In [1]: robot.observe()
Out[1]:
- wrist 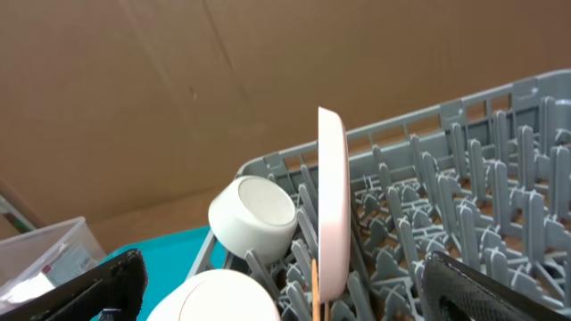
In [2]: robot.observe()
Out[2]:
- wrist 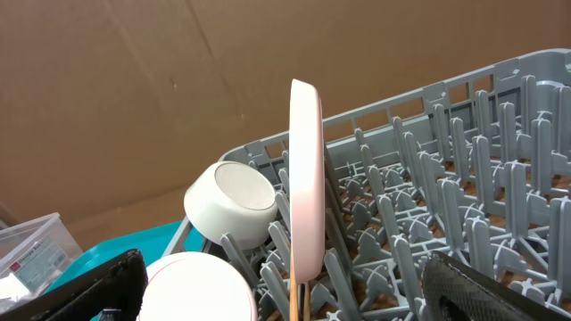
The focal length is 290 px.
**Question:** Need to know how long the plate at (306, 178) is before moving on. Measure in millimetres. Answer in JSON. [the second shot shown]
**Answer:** {"value_mm": 145}

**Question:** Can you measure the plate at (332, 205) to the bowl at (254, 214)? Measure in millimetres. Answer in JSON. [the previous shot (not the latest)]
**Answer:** {"value_mm": 155}

